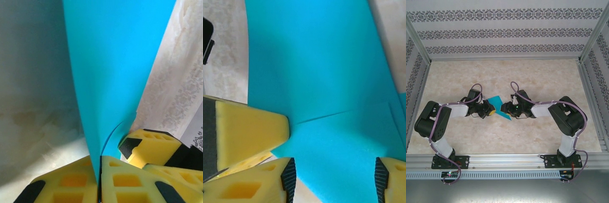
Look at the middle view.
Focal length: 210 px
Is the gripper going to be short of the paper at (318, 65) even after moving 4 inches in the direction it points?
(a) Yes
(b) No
(b) No
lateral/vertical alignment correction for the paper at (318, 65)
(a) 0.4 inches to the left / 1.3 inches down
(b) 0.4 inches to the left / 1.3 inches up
(b) 0.4 inches to the left / 1.3 inches up
